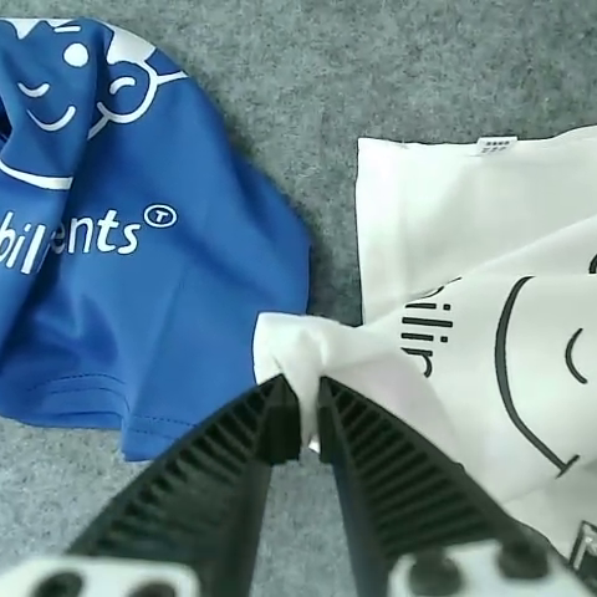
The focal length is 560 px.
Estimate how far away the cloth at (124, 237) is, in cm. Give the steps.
True size ≈ 16.6 cm
Edge pixels: (124, 30), (124, 450)
Apparent size = 450 − 30 = 420 px
Depth = focal length × true size ÷ apparent size = 560 × 16.6 ÷ 420 = 22.1 cm
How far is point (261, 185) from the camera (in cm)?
23.2
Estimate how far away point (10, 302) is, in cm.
21.0
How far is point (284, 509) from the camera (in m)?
0.234
